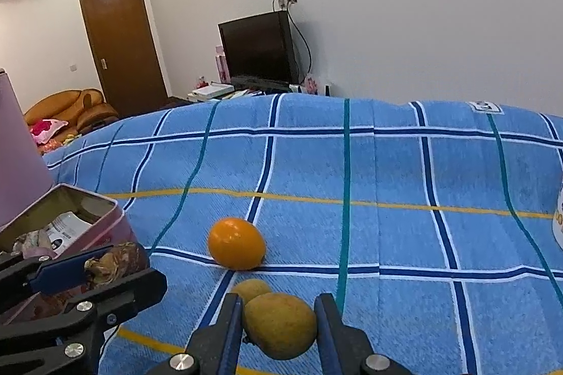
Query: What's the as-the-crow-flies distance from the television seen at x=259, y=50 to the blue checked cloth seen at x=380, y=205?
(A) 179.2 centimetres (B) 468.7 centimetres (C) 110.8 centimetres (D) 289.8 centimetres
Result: (A)
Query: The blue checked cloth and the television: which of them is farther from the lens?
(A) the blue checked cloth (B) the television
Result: (B)
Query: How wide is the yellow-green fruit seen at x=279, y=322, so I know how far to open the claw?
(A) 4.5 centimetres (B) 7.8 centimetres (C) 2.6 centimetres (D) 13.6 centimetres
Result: (C)
